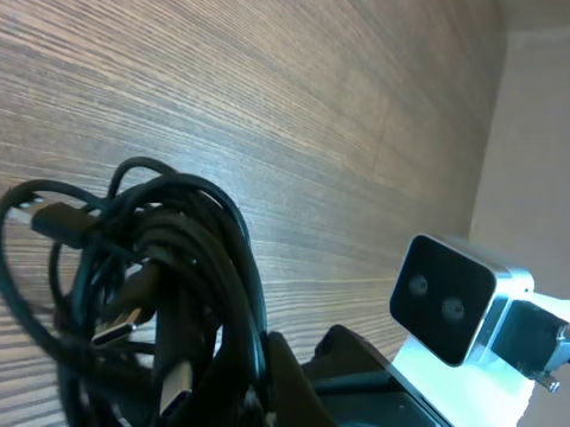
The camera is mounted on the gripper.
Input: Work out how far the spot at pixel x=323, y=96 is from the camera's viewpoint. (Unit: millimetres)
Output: 358
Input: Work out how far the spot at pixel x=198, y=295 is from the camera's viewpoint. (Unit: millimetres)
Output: 96
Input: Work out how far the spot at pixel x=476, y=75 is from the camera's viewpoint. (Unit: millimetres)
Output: 691
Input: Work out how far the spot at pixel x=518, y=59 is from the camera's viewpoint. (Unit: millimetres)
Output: 803
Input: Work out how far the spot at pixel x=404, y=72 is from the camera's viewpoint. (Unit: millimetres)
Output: 475
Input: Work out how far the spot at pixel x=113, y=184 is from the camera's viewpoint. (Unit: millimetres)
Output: 213
